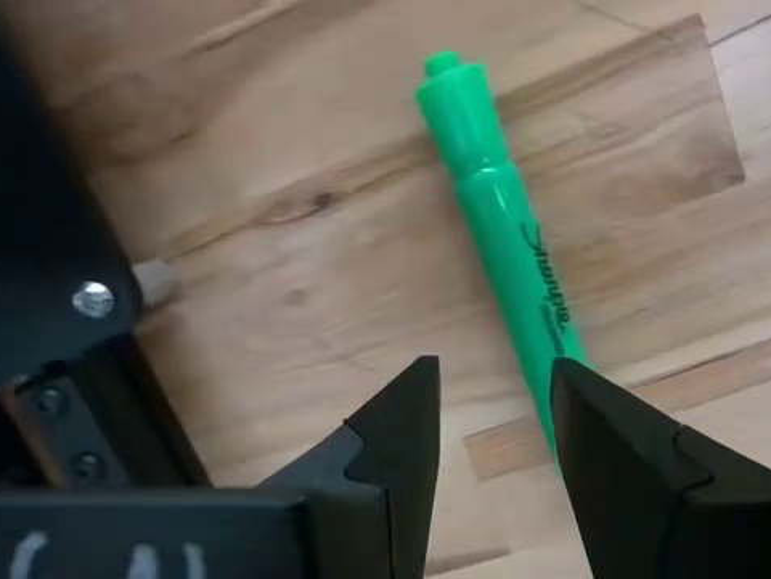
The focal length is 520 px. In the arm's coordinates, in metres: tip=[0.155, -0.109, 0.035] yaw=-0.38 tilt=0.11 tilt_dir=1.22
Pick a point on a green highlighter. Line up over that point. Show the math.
Green highlighter: pixel (498, 256)
Going straight down, the gripper lands at: (491, 326)
Error right in the image ≈ 0.001 m
Error up in the image ≈ 0.022 m
Image right, in the arm's axes = (cos(yaw), sin(yaw)) = (cos(-0.38), sin(-0.38)) = (0.929, -0.371)
Image up, in the arm's axes = (-sin(yaw), cos(yaw)) = (0.371, 0.929)
Move = error right * image right + error up * image up = 0.001 * (0.929, -0.371) + 0.022 * (0.371, 0.929) = (0.009, 0.020) m
Goal = tip + move = (0.155, -0.109) + (0.009, 0.020) = (0.164, -0.089) m
Length of the move = sqrt(0.009^2 + 0.020^2) = 0.022 m
Lined up before the move (within 0.02 m)? 0.022 >= 0.02, so no
